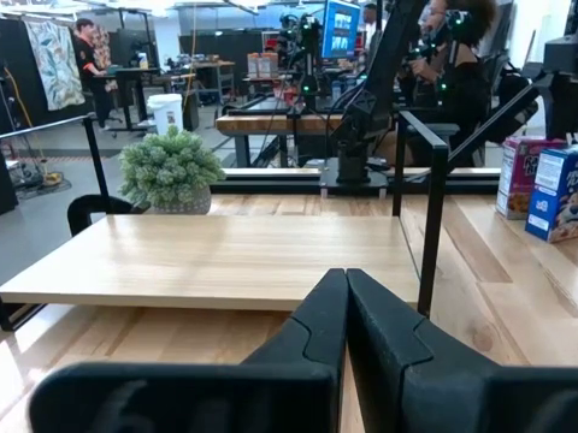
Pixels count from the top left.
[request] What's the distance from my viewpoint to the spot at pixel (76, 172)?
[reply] That's 4.026m.
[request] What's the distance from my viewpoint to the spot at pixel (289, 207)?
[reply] That's 0.681m.
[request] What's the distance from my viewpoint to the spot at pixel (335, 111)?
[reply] That's 1.637m.
